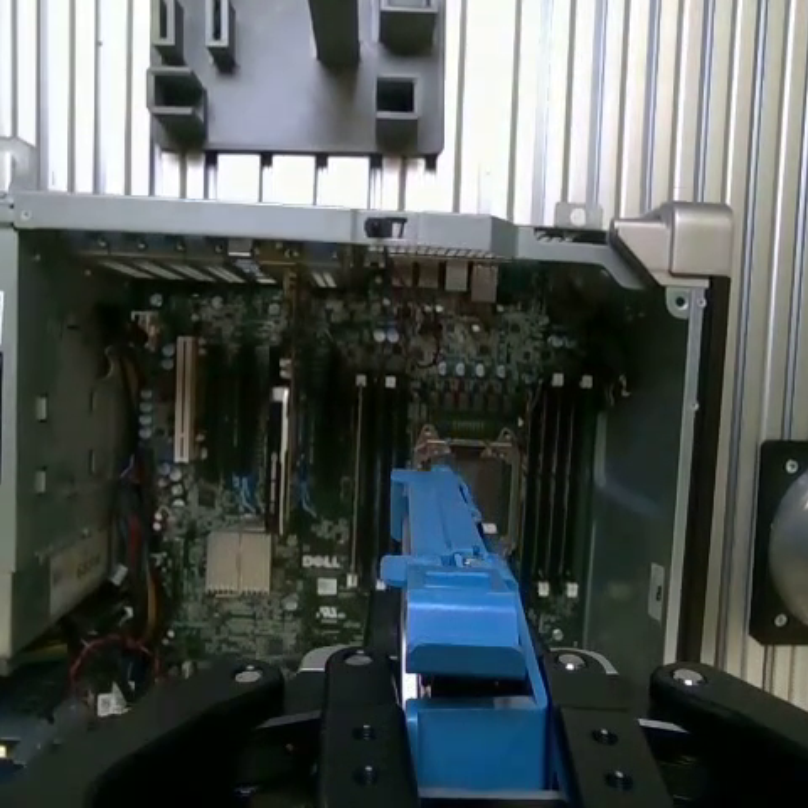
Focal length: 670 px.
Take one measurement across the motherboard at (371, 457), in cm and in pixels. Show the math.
Actual size ≈ 31.1 cm
Edges: (153, 473), (589, 442)
Size in the image = √((589 - 153)² + (473 - 442)²) = 437 px
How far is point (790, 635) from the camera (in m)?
0.519
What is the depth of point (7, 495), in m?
0.320
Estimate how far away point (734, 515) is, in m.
0.519
